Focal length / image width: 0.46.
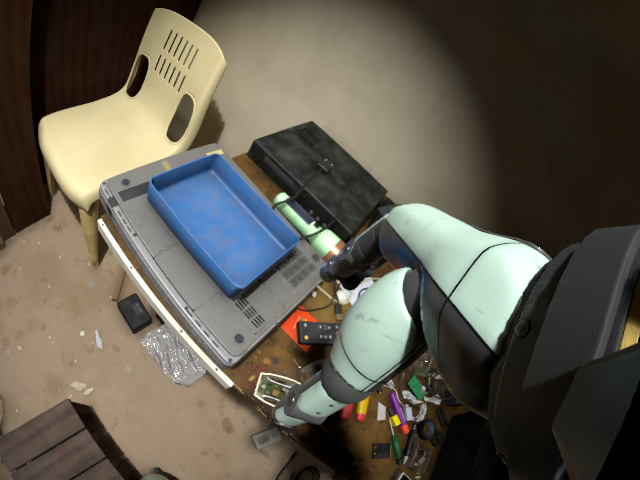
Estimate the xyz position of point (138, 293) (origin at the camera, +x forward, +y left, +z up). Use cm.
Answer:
(100.0, 71.1, -21.0)

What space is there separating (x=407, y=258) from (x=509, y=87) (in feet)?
2.592

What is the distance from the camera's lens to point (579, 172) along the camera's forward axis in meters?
0.577

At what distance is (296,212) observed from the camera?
0.577m

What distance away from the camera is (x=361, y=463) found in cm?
39.6

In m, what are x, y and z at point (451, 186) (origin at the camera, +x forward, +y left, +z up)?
(0.813, -0.391, 0.159)

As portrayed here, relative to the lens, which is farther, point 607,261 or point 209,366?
point 209,366

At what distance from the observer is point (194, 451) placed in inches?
31.08

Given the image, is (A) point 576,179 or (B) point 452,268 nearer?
(B) point 452,268

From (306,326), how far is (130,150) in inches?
32.62

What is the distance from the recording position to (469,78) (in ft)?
2.100

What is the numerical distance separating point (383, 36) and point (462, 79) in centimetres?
25.5

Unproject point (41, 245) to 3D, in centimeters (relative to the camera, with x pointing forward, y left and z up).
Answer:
(82.9, 113.3, -2.2)

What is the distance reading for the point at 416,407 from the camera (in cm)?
51.3

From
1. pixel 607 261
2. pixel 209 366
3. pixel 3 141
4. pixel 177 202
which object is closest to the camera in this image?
pixel 607 261

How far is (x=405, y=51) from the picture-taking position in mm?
690

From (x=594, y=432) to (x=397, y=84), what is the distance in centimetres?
89.5

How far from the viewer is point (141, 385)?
0.826 m

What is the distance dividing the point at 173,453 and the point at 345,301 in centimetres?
84.4

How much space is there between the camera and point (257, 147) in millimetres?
625

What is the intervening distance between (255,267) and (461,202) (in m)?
0.657

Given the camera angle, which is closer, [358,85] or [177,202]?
[177,202]

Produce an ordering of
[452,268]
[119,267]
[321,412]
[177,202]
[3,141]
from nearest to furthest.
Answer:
[452,268] → [321,412] → [177,202] → [3,141] → [119,267]
